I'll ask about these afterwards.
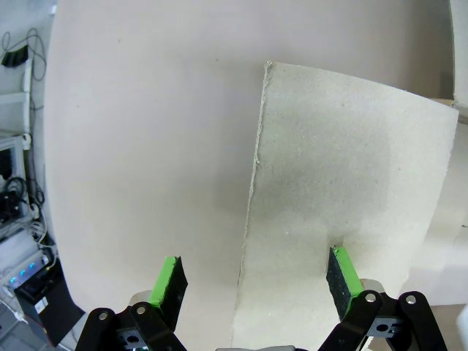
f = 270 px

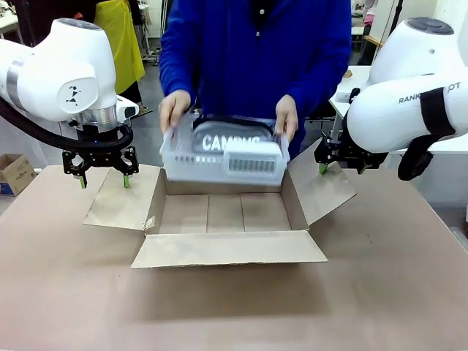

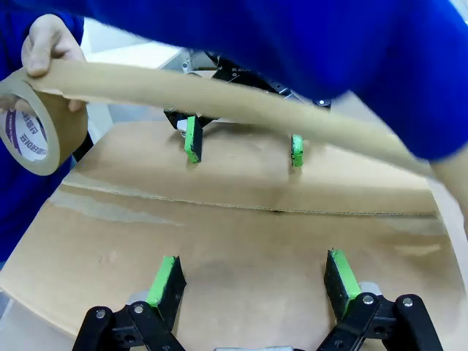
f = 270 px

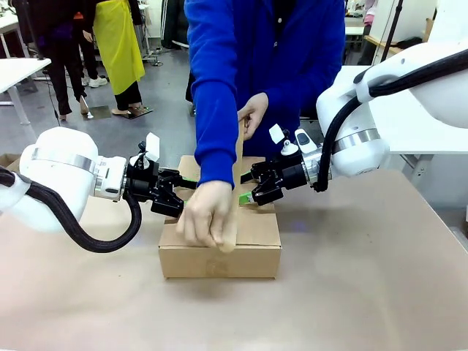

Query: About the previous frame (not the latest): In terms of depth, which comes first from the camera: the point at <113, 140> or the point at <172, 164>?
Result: the point at <172, 164>
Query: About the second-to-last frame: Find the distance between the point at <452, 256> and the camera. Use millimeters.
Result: 135 mm
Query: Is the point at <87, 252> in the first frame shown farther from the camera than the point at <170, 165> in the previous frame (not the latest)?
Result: yes
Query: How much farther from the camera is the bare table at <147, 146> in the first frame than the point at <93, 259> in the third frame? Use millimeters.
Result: 116 mm
